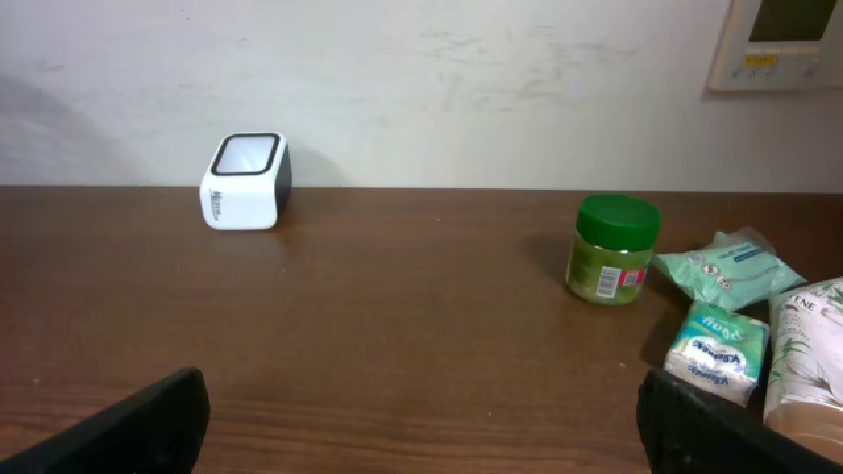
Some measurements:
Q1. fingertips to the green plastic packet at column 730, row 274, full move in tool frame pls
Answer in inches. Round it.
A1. Right by 11 in, down by 4 in, forward by 10 in

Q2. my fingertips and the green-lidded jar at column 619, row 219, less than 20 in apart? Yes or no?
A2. Yes

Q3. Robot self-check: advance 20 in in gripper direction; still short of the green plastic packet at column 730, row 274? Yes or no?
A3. No

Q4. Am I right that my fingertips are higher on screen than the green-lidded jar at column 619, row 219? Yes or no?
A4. No

